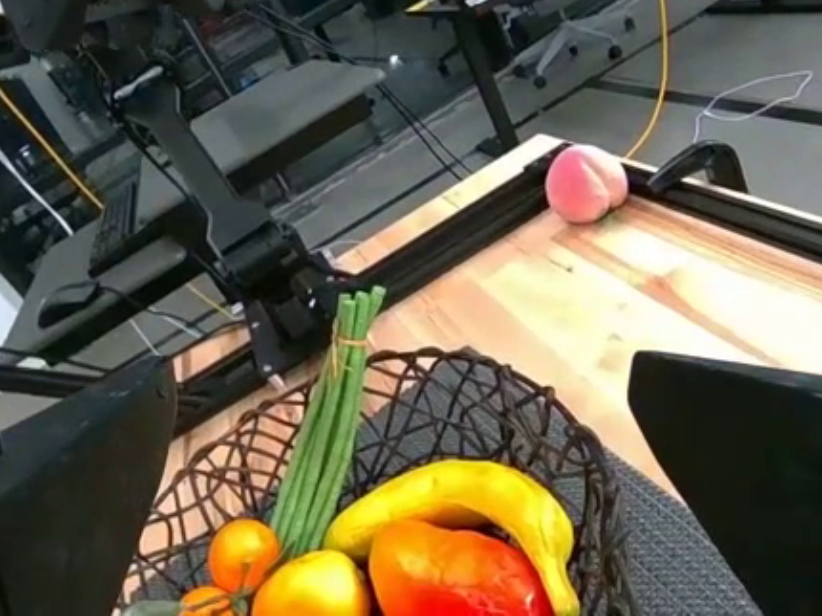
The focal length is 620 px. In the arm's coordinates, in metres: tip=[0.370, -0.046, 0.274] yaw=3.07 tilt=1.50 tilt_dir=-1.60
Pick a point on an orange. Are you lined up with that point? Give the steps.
Orange: pixel (245, 550)
Spot straight below the gripper: below the picture
Gap right in the picture ≈ -0.183 m
Gap up in the picture ≈ 0.177 m
Picture right, in the arm's axes = (cos(yaw), sin(yaw)) = (cos(3.07), sin(3.07)) = (-0.997, 0.072)
Picture up, in the arm's axes = (-sin(yaw), cos(yaw)) = (-0.072, -0.997)
Move = gap right × picture right + gap up × picture up = -0.183 × (-0.997, 0.072) + 0.177 × (-0.072, -0.997) = (0.170, -0.190) m
New position = tip + move = (0.370, -0.046) + (0.170, -0.190) = (0.540, -0.236) m
Length of the move = √(0.170² + (-0.190)²) = 0.255 m
Lined up (within 0.02 m)? 0.255 ≥ 0.02, so no
